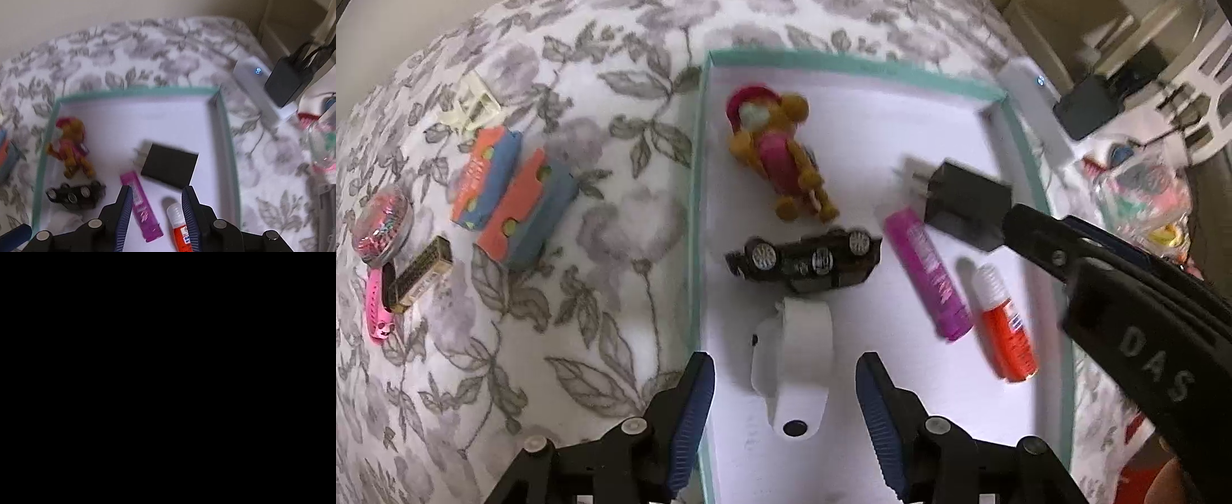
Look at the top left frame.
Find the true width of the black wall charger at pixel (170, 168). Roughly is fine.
5 cm or so.
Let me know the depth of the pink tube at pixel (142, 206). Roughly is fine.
Around 18 cm.
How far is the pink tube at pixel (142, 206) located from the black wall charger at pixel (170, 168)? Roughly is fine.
Roughly 5 cm in a straight line.
